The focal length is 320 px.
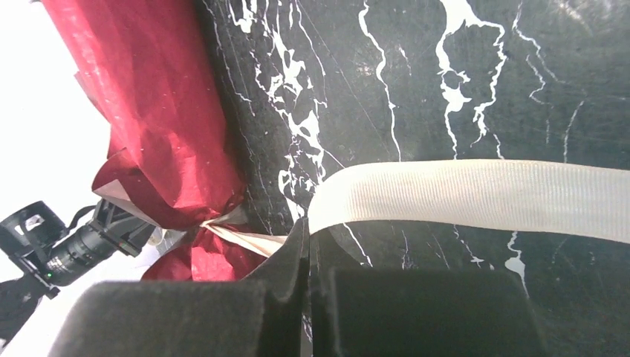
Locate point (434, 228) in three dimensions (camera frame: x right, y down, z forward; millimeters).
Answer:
(55, 22, 148)

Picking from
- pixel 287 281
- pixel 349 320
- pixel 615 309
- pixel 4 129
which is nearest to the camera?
pixel 349 320

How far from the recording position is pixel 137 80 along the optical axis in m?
0.217

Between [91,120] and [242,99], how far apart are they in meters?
0.651

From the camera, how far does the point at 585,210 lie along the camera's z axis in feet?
0.336

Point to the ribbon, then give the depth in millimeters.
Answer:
[475, 197], 119 millimeters

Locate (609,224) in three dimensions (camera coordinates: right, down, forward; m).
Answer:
(0.092, 0.013, 0.099)

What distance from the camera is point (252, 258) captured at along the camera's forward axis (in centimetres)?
27.5

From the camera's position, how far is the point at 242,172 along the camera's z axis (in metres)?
0.274

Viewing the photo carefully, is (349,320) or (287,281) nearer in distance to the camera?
(349,320)

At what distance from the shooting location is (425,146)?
5.46 inches

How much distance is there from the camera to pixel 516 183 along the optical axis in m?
0.111

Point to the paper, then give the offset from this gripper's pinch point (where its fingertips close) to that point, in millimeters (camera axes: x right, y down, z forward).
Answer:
(163, 126), offset (-102, -57, 82)

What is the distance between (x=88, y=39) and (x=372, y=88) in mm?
181

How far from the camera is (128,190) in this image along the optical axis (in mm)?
269

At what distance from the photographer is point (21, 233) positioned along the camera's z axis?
0.427 m

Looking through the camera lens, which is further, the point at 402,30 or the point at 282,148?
the point at 282,148

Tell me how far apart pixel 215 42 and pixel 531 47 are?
0.687 feet

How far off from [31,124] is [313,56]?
745mm
